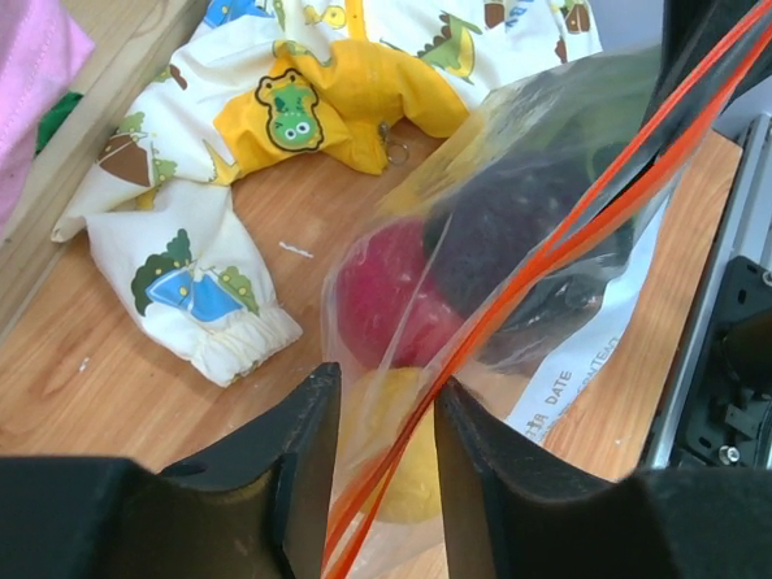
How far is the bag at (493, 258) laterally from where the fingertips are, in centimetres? About 3.4cm right.
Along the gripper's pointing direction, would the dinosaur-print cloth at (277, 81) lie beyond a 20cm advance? Yep
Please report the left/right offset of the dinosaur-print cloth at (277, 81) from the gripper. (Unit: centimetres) 8.3cm left, roughly.
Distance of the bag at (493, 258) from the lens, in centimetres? 16.6cm, roughly.
